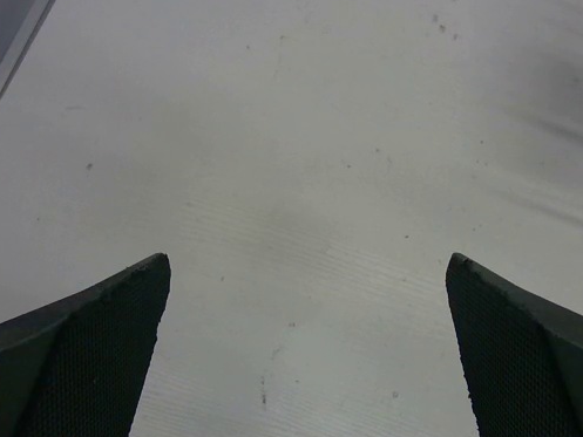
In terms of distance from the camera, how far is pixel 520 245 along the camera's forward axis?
1.183 ft

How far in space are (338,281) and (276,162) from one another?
10.5cm

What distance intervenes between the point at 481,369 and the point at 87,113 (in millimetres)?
343

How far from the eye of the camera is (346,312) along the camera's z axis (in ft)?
1.12

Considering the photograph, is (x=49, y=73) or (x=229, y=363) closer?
(x=229, y=363)

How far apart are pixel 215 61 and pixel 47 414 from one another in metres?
0.33

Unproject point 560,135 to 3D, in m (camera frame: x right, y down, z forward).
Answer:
(0.236, -0.073, 0.381)

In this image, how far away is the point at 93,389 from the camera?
110 millimetres

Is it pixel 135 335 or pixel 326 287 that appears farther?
pixel 326 287

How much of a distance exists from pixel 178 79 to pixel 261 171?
3.93 inches

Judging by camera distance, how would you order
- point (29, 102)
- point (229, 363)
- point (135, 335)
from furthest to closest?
point (29, 102) → point (229, 363) → point (135, 335)

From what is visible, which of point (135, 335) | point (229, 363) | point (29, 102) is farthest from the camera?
point (29, 102)

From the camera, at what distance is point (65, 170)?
35.0cm

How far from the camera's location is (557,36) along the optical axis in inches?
15.68

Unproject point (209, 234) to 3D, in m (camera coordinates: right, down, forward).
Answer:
(-0.061, 0.012, 0.348)

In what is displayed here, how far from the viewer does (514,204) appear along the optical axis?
367mm

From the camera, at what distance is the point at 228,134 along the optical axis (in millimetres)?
362

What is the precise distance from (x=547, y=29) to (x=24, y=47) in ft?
1.47

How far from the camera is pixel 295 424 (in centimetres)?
32.6

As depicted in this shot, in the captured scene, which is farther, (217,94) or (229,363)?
(217,94)

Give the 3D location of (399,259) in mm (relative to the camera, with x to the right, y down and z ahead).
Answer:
(84, 32, 352)

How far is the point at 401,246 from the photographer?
13.95 inches
